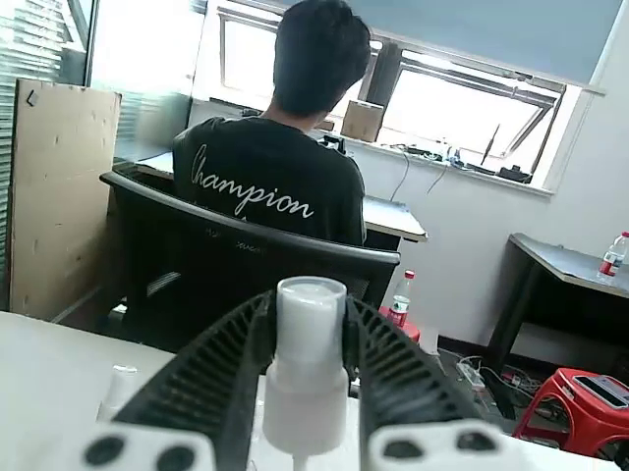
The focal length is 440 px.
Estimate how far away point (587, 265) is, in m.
1.723
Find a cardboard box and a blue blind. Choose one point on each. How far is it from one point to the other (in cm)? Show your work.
Cardboard box: pixel (364, 117), depth ≈ 189.7 cm
Blue blind: pixel (551, 36), depth ≈ 172.6 cm
Offset in the image plane ≈ 76.2 cm
Depth offset = 189.7 - 172.6 = 17.1 cm
Distance = √(offset in the image plane² + depth offset²) = √(76.2² + 17.1²) = 78.1 cm
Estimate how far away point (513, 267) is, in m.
1.954
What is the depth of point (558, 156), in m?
1.846
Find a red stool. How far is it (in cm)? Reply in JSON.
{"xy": [597, 424], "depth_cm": 128.1}
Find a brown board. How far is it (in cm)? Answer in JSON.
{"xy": [64, 123], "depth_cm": 106.5}
